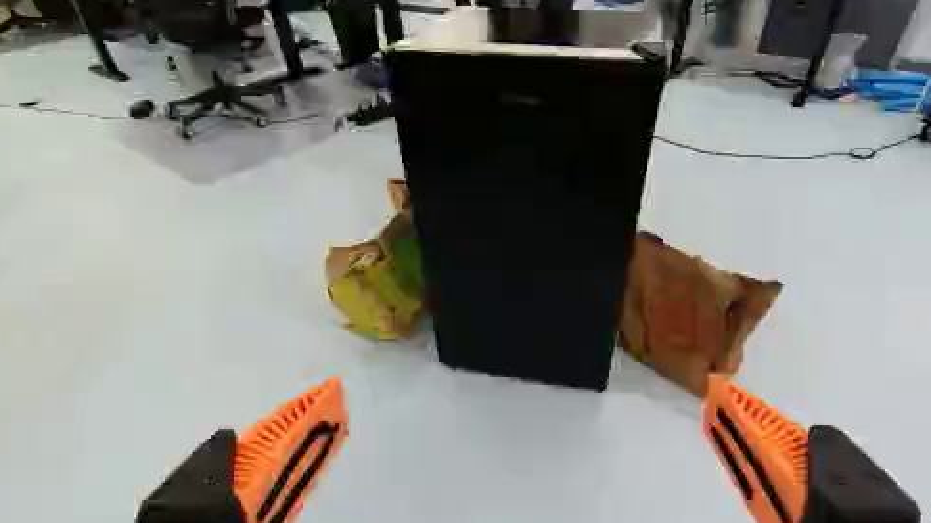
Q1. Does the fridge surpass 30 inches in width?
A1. no

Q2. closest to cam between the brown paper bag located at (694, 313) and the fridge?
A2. fridge

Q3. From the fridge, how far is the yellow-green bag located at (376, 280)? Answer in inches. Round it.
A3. 22

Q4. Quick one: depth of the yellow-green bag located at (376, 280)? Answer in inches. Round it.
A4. 49

